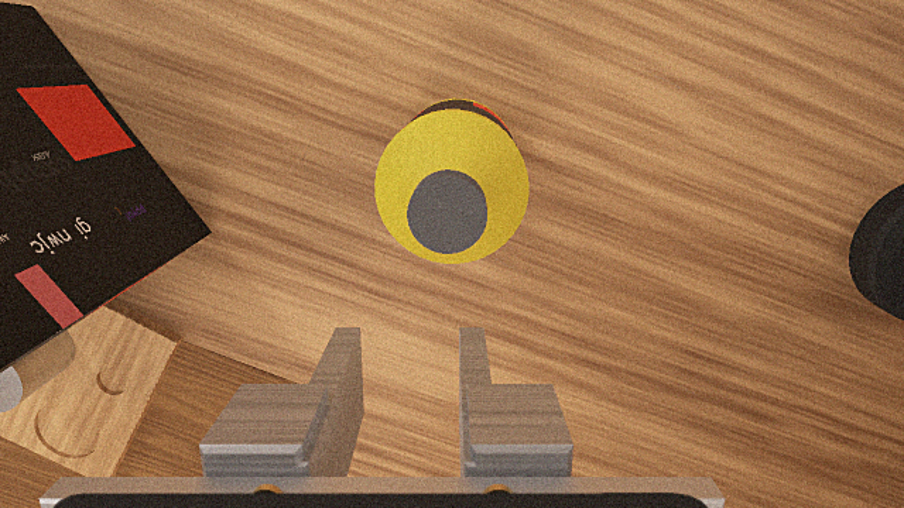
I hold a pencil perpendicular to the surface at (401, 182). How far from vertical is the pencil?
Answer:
53°
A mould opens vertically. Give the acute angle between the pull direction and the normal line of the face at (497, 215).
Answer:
53°
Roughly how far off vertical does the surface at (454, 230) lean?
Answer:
90°
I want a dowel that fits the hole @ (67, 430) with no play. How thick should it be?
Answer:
4.7cm
